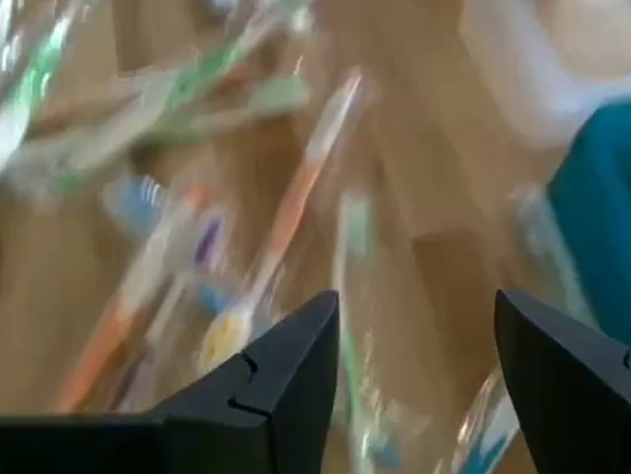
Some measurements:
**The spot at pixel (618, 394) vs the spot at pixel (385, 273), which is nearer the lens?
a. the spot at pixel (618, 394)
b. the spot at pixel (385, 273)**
a

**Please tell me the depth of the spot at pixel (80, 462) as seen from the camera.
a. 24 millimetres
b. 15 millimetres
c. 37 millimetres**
c

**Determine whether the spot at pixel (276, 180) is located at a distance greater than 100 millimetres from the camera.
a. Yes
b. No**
a

